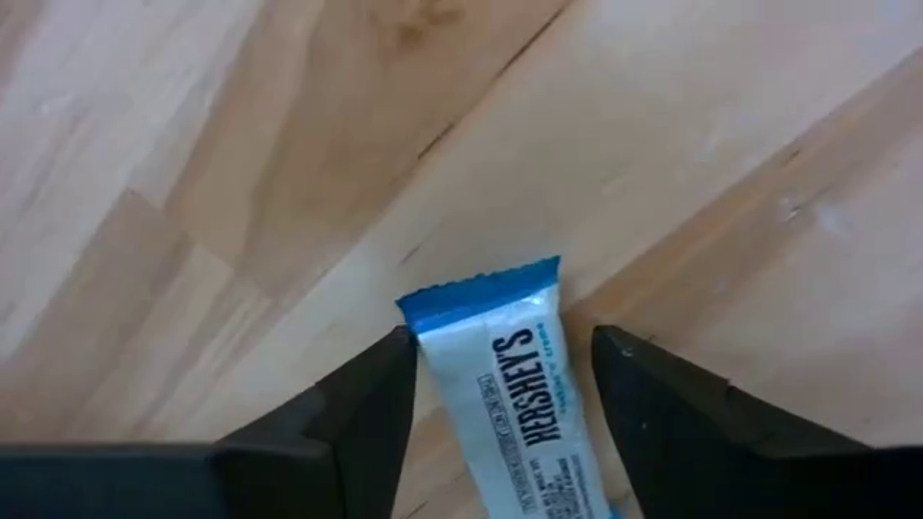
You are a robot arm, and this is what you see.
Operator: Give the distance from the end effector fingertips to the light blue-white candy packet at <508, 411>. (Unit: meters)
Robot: 0.015 m from the fingertips.
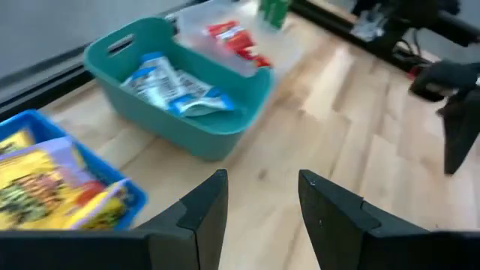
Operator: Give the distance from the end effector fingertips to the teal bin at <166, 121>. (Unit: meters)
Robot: 0.178 m from the fingertips.
